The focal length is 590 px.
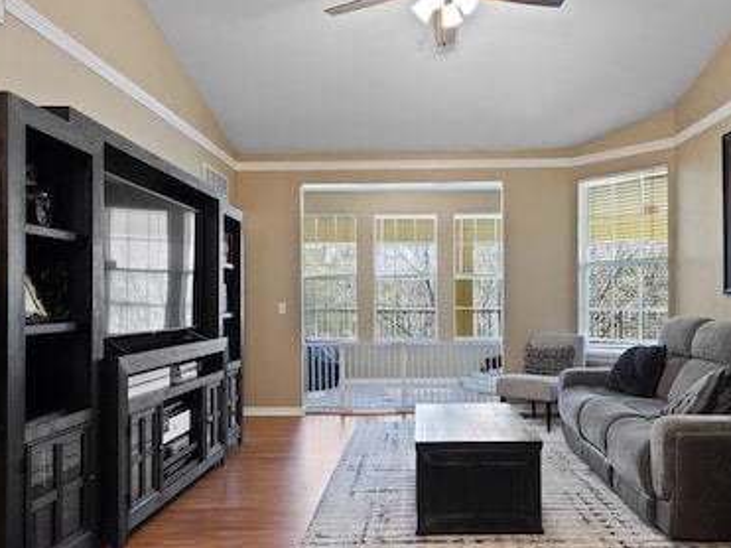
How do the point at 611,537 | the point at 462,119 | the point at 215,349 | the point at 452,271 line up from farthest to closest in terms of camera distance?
the point at 452,271, the point at 462,119, the point at 215,349, the point at 611,537

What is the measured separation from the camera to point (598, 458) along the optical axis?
12.3 ft

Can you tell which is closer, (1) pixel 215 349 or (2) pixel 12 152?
(2) pixel 12 152

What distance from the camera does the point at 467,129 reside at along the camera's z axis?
19.8 ft

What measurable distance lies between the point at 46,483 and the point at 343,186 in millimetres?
4588

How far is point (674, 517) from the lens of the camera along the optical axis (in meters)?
2.74

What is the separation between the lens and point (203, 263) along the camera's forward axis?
4582 millimetres

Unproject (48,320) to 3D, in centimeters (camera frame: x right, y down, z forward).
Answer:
(-143, 22, 283)

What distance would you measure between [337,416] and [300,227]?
206 centimetres

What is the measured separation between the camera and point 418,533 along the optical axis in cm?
299

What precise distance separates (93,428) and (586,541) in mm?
2453

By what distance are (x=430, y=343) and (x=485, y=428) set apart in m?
4.28

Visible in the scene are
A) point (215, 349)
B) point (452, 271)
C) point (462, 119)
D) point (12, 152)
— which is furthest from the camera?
point (452, 271)

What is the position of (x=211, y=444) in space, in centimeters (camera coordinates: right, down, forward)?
(-109, 123, 431)

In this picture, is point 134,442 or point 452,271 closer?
point 134,442

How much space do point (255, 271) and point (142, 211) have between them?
296 cm

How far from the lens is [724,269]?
4502 millimetres

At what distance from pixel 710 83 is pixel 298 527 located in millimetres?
4638

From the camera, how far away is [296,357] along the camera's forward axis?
644 cm

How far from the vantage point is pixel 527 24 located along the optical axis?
448 centimetres

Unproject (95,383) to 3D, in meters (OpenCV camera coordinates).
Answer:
(-1.27, 0.53, 2.92)

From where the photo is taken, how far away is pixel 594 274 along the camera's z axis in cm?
608

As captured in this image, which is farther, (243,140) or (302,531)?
(243,140)
